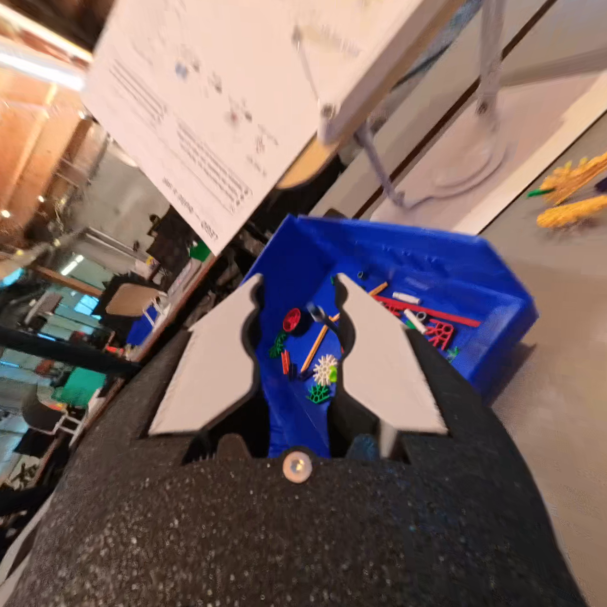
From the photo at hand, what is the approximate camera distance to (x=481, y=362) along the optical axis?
0.157 m

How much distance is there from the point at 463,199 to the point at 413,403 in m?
0.297

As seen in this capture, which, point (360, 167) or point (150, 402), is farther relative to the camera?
point (360, 167)

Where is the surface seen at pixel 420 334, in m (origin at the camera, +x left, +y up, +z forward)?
(-0.042, -0.011, 0.091)

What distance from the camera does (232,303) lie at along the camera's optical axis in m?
0.107

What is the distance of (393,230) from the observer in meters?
0.195

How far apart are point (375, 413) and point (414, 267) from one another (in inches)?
7.29

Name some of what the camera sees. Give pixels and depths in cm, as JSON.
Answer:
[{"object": "green fan-shaped connector", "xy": [318, 392], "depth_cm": 29.6}, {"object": "red spoked wheel", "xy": [291, 318], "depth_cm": 38.7}, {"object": "long red rod", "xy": [432, 313], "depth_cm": 24.0}, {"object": "thin orange rod", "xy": [315, 345], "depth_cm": 33.8}, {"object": "blue bin", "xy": [492, 262], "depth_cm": 14.8}, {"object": "white snowflake-shaped connector", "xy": [324, 369], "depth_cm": 30.8}]

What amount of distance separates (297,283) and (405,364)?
1.078ft

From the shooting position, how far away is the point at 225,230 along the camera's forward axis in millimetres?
251

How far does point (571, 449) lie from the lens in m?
0.149

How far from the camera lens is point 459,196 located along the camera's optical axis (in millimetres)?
289

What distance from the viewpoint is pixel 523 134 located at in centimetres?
26.6

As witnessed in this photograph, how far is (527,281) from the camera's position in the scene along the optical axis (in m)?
0.205

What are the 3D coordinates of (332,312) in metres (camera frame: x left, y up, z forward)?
(-0.040, -0.012, 0.354)

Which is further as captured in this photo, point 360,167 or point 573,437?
point 360,167

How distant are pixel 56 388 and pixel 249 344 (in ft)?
11.026
